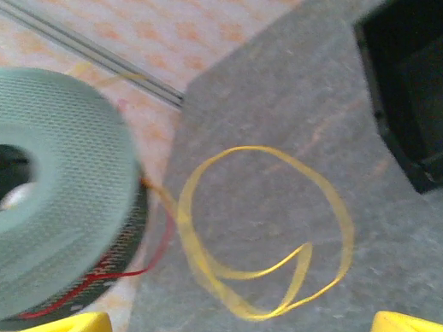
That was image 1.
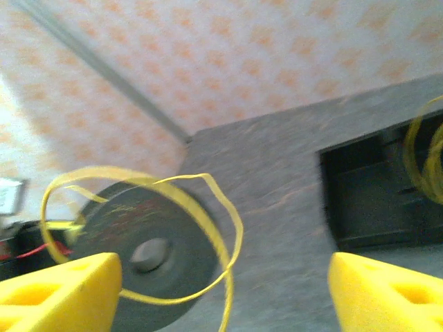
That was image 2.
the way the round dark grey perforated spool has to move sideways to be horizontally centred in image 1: right.
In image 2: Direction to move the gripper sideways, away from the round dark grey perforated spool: right.
